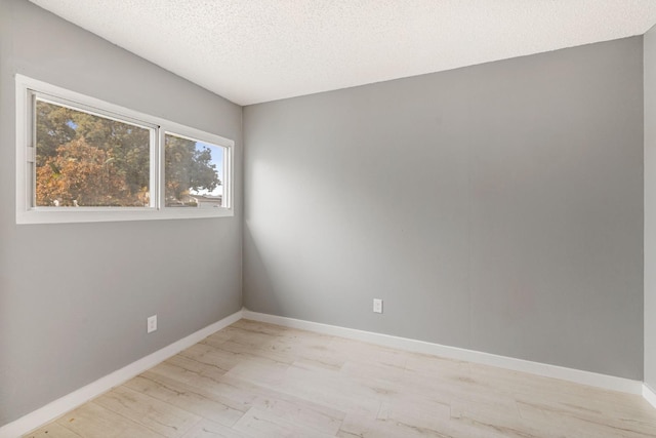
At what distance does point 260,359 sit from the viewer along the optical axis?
2.33 m

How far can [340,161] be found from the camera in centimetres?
273

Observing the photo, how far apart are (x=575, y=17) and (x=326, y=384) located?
290 centimetres

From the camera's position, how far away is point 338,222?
276 centimetres

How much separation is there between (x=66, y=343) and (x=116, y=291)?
0.38m

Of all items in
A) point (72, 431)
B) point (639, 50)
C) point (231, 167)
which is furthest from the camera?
point (231, 167)

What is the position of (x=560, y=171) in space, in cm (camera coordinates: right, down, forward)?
(172, -35, 205)

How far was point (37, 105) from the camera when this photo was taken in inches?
64.8

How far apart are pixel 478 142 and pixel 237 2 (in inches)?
77.7

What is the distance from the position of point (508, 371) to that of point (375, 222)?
1.57 metres

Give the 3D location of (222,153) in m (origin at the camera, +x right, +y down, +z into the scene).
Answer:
(-1.15, -0.72, 3.04)

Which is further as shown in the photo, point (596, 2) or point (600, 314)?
point (600, 314)

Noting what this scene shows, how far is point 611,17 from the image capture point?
5.59 feet

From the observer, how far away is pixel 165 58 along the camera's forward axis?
218cm

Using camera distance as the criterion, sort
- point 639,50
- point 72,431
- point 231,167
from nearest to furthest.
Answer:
point 72,431
point 639,50
point 231,167

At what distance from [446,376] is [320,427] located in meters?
1.06

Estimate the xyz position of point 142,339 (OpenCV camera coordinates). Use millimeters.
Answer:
(-1450, 940, 2172)

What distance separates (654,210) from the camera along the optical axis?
69.4 inches

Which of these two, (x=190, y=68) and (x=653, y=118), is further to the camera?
(x=190, y=68)

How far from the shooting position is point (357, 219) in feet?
8.79

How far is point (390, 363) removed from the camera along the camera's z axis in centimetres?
229

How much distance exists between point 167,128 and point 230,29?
3.36 ft

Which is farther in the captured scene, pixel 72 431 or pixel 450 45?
pixel 450 45
